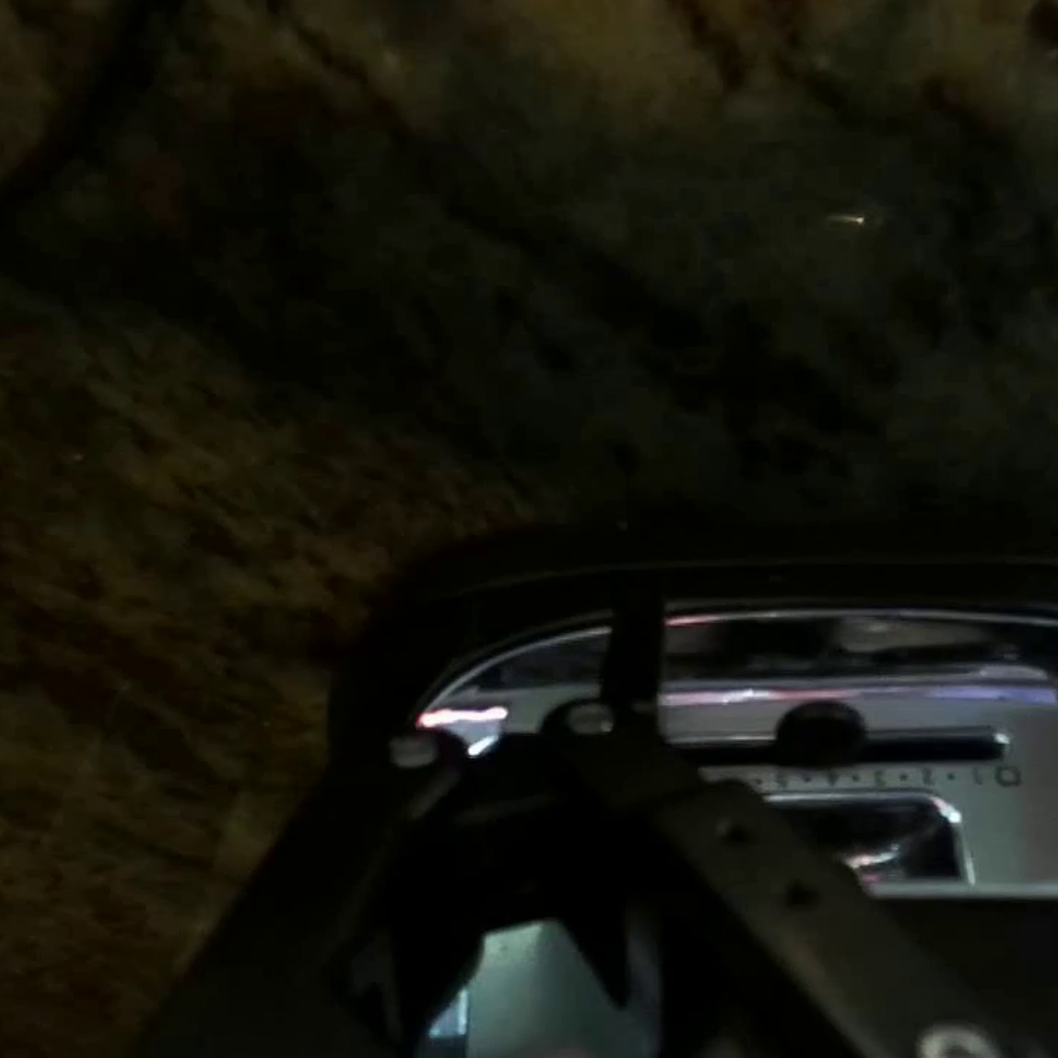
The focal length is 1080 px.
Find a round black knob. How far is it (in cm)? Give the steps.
Pixel: (822, 725)
Edge pixels: (775, 733), (866, 733)
Span in the image = 866 − 775 = 91 px
Actual span ≈ 1.5 cm
Distance from the camera = focal length × actual span ÷ span in the image = 1080 × 1.5 ÷ 91 = 17.8 cm
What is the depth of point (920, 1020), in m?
0.07
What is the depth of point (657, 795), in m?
0.10
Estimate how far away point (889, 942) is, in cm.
7.9
